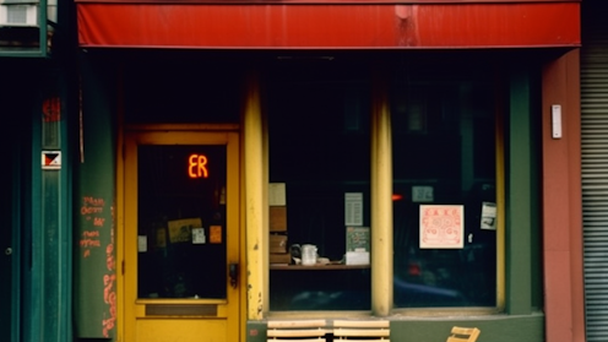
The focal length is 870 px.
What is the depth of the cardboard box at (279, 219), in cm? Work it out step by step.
Endpoints: (278, 205), (278, 232)
Real size ≈ 25.3 cm
Size in pixels = 232 − 205 = 27 px
Depth = focal length × real size / size in pixels = 870 × 25.3 / 27 = 815.2 cm
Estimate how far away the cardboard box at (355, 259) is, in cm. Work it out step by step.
Endpoints: (345, 258), (369, 257)
Real size ≈ 23.3 cm
Size in pixels = √((369 − 345)² + (258 − 257)²) = 24 px
Depth = focal length × real size / size in pixels = 870 × 23.3 / 24 = 844.6 cm
